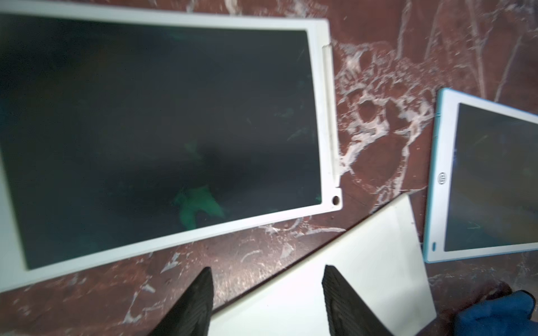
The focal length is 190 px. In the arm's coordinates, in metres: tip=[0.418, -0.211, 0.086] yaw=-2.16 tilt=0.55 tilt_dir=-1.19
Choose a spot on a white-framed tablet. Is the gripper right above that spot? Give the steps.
White-framed tablet: at (482, 196)
Where the gripper would land: (243, 231)
Error right in the image ≈ 0.312 m
Error up in the image ≈ 0.010 m
Image right, in the arm's axes = (cos(yaw), sin(yaw)) = (cos(-2.16), sin(-2.16)) = (-0.556, -0.831)
Image up, in the arm's axes = (-sin(yaw), cos(yaw)) = (0.831, -0.556)
Move = error right × image right + error up × image up = 0.312 × (-0.556, -0.831) + 0.010 × (0.831, -0.556) = (-0.165, -0.265) m
Goal = tip + move = (0.418, -0.211) + (-0.165, -0.265) = (0.253, -0.476) m
Length of the move = √((-0.165)² + (-0.265)²) = 0.312 m
Lined up (within 0.02 m)? 0.312 ≥ 0.02, so no
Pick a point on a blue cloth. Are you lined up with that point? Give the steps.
Blue cloth: at (488, 321)
Where the gripper would land: (243, 231)
Error right in the image ≈ 0.314 m
Error up in the image ≈ -0.139 m
Image right, in the arm's axes = (cos(yaw), sin(yaw)) = (cos(-2.16), sin(-2.16)) = (-0.556, -0.831)
Image up, in the arm's axes = (-sin(yaw), cos(yaw)) = (0.831, -0.556)
Move = error right × image right + error up × image up = 0.314 × (-0.556, -0.831) + (-0.139) × (0.831, -0.556) = (-0.290, -0.184) m
Goal = tip + move = (0.418, -0.211) + (-0.290, -0.184) = (0.128, -0.395) m
Length of the move = √((-0.290)² + (-0.184)²) = 0.343 m
Lined up (within 0.02 m)? 0.343 ≥ 0.02, so no
